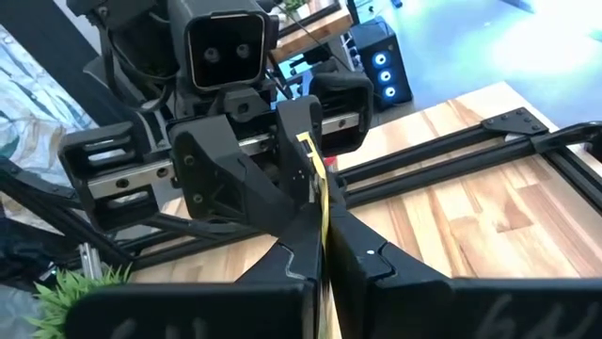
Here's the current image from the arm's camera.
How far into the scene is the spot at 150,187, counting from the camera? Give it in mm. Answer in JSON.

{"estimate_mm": 176}

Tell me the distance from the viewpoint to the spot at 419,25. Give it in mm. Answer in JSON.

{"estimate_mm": 3064}

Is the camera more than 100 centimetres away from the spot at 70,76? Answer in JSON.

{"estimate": true}

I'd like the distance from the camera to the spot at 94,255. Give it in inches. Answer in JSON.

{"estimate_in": 21.1}

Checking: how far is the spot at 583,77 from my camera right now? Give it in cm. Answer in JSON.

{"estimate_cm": 160.9}

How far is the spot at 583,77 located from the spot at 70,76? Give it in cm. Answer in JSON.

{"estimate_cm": 335.7}

